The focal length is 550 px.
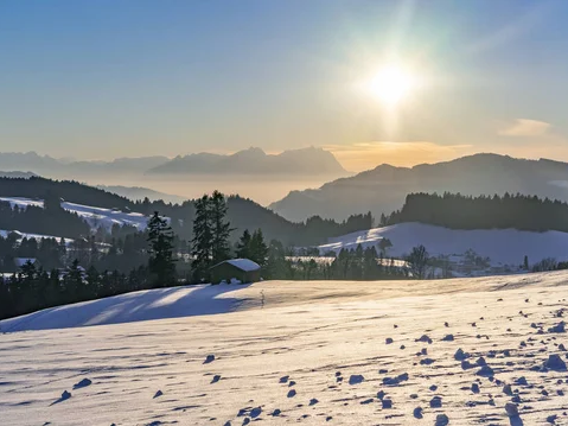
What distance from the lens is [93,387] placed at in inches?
431

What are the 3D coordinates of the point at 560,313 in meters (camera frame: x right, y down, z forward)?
(7.32, 2.67, 14.42)

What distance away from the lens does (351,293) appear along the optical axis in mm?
45478

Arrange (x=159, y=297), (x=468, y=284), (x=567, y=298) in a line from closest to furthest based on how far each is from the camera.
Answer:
(x=567, y=298), (x=468, y=284), (x=159, y=297)

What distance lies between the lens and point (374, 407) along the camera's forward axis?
7855mm

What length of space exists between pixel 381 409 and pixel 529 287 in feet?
85.8

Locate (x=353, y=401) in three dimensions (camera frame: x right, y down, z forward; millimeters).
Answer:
(1052, 2832, 8294)

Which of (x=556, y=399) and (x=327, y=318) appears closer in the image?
(x=556, y=399)

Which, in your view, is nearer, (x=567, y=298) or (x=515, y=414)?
(x=515, y=414)

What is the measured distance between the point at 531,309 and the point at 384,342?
230 inches

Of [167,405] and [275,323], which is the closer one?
[167,405]

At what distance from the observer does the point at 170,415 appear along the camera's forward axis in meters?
8.58

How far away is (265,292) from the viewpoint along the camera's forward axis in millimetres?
50819

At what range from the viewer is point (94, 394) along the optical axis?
10.4m

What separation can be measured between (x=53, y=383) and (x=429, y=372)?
747cm

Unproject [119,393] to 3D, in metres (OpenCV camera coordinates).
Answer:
(-3.03, 3.32, 10.33)

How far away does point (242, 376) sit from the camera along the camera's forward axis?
10960mm

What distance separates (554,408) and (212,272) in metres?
58.5

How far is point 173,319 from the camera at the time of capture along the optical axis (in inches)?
1002

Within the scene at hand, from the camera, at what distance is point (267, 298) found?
48.0 m

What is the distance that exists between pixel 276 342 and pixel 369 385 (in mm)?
6329

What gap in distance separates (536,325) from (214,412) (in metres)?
8.27

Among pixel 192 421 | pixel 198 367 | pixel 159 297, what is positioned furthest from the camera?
pixel 159 297
